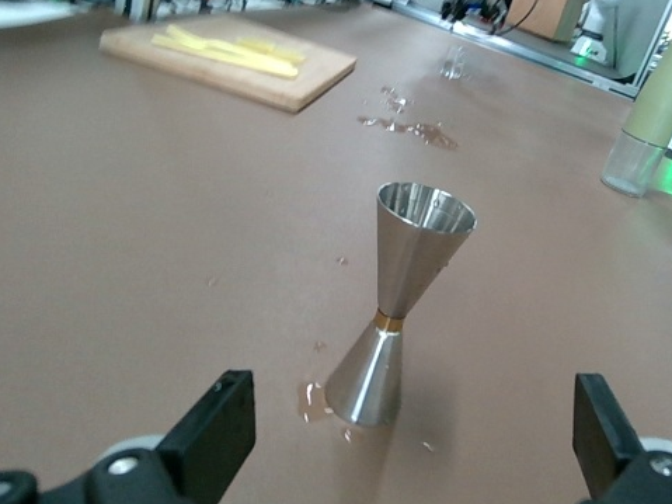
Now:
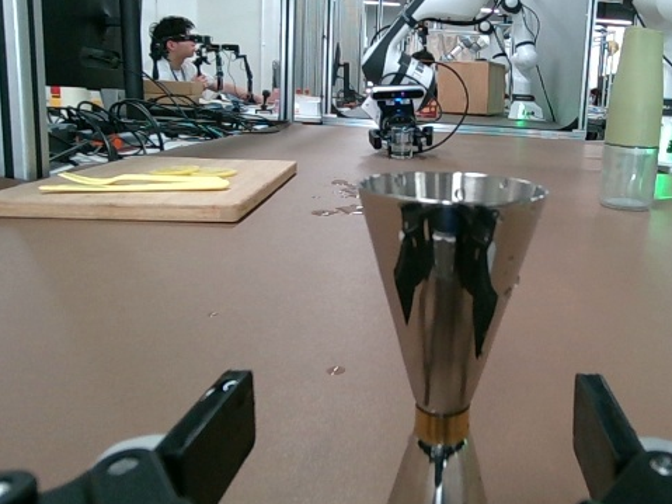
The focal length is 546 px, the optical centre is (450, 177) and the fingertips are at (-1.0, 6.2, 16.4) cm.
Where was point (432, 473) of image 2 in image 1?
[376, 343]
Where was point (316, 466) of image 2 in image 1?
[316, 317]
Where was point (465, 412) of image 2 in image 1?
[401, 319]
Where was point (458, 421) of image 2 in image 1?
[398, 321]
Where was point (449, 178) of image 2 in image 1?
[429, 199]
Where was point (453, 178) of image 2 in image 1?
[431, 200]
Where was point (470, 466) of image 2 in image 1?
[397, 346]
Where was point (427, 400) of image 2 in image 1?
[381, 306]
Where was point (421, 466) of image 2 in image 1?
[372, 337]
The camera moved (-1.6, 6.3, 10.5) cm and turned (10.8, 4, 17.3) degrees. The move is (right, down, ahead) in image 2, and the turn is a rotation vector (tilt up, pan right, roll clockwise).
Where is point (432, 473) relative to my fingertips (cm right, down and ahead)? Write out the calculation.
Same point in image 1: (376, 343)
Lens distortion: small
Without the rotation = (376, 343) rotated by (-10.8, -4, -17.3) degrees = (404, 487)
Parallax in x = 404 − 432 = -28 px
Pixels from centre = 404 − 450 = -46 px
Depth = (focal length × move right − pixels from centre × move ahead) ÷ parallax = (546 × (-1.6) − (-46) × 10.5) ÷ (-28) = (-873.6 − (-483)) ÷ (-28) = -390.6 ÷ (-28) = 14.0 cm
Right of the camera = (x − centre x) × depth ÷ focal length = (432 − 450) × 14.0 ÷ 546 = -0.5 cm
Down from the camera = (y − centre y) × depth ÷ focal length = (473 − 177) × 14.0 ÷ 546 = 7.6 cm
From the fingertips = (right, down, depth) − fingertips = (-0.5, 7.6, 14.0) − (-1.0, 6.2, 16.4) = (0.5, 1.4, -2.4) cm
Would the fingertips close on that exact spot? maybe
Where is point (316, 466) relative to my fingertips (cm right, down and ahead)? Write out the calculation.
Same point in image 1: (316, 317)
Lens distortion: small, but the shift is too small to rely on once the turn is undone
Depth by eye ≈ 19.8 cm
Right of the camera = (x − centre x) × depth ÷ focal length = (316 − 450) × 19.8 ÷ 546 = -4.9 cm
Down from the camera = (y − centre y) × depth ÷ focal length = (466 − 177) × 19.8 ÷ 546 = 10.5 cm
From the fingertips = (right, down, depth) − fingertips = (-4.9, 10.5, 19.8) − (-1.0, 6.2, 16.4) = (-3.9, 4.3, 3.4) cm
Would the fingertips close on that exact spot? no
